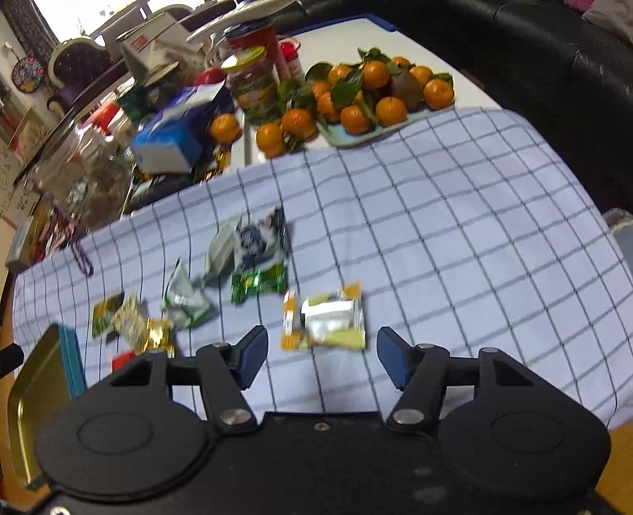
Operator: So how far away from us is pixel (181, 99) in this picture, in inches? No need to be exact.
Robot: Estimated at 15 in.
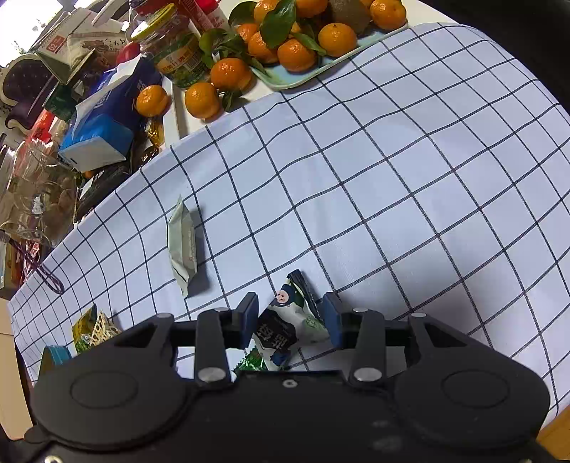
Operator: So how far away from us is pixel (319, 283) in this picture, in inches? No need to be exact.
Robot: Estimated at 7 in.
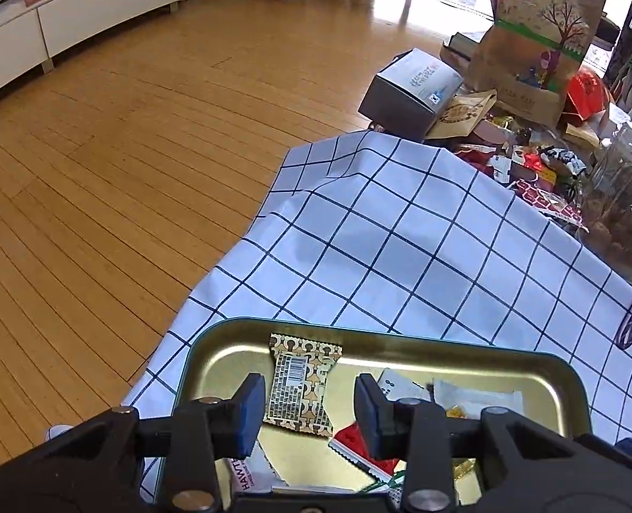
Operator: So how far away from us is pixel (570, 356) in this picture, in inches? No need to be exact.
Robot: Estimated at 12 in.
